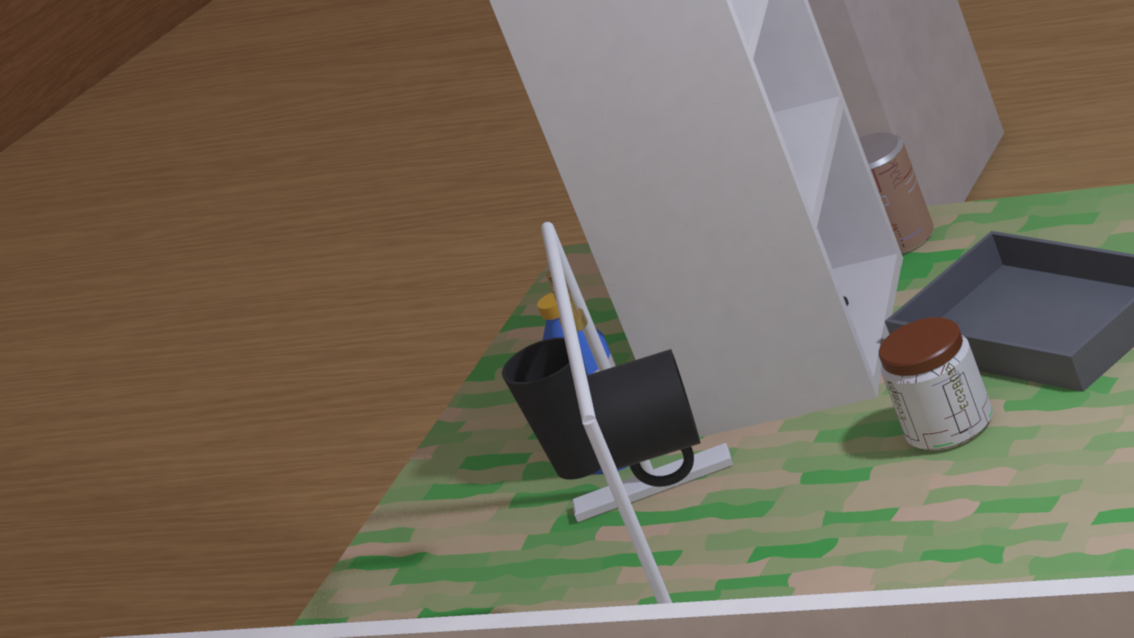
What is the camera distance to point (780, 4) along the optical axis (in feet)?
14.216

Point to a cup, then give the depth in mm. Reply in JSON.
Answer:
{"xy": [552, 406], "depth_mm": 3958}

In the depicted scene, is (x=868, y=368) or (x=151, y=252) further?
(x=151, y=252)

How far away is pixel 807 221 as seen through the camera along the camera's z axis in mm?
4162

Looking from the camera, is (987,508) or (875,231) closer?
(987,508)

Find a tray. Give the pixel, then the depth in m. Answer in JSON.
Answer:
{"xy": [1035, 308], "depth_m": 4.286}

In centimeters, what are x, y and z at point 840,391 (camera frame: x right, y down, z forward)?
(26.4, 7.0, 425.5)

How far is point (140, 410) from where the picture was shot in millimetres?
6217

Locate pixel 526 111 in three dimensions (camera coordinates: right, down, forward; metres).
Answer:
(-0.062, -0.313, 6.626)

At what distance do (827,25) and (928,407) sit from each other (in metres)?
1.613

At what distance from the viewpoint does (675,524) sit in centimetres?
418.1

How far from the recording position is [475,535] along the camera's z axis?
14.103ft

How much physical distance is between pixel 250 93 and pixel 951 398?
122.97 inches

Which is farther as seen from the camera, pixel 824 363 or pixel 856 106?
pixel 856 106

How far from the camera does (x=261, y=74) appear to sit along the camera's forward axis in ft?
23.334

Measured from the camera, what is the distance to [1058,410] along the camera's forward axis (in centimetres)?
411.2

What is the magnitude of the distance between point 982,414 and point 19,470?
2.377m

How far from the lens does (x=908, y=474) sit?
4.108 m

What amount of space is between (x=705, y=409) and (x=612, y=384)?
0.446m
